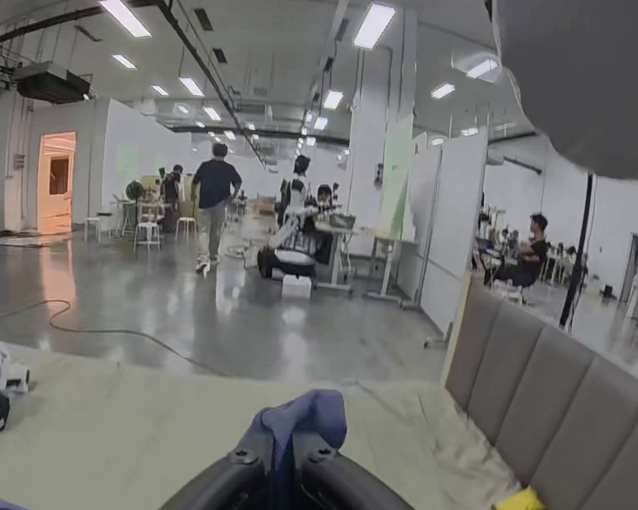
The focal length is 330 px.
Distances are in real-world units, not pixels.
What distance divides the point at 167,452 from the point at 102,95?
8065 mm

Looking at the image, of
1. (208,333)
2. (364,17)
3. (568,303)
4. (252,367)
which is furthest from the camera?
(364,17)

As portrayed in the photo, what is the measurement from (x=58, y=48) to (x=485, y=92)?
29.582 ft

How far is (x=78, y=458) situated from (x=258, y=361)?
154.2 centimetres

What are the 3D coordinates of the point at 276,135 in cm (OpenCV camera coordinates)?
(-87.4, -256.7, 669.3)

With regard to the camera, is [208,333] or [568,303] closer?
[568,303]

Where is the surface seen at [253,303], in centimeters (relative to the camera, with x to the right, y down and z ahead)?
(-62.7, 46.4, 307.2)

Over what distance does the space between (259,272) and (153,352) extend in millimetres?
2225

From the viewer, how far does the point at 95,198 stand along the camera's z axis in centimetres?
561.9

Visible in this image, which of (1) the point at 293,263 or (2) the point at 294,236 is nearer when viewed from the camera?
(1) the point at 293,263

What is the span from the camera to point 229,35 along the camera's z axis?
5720 mm

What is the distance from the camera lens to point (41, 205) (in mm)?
5292

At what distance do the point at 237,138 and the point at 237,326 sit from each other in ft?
17.755

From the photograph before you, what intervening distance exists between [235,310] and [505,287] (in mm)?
2740

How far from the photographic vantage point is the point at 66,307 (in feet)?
7.396

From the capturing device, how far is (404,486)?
1.836 ft

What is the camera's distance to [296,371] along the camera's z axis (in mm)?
1909

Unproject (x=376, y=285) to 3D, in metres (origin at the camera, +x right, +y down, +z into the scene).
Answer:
(0.758, 0.385, 4.223)

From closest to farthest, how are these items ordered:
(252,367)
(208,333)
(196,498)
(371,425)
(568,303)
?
1. (196,498)
2. (371,425)
3. (568,303)
4. (252,367)
5. (208,333)

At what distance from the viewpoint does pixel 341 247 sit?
419.3 centimetres

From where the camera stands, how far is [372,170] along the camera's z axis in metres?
5.602

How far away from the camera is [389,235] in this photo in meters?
3.831

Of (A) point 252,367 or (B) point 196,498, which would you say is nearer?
(B) point 196,498
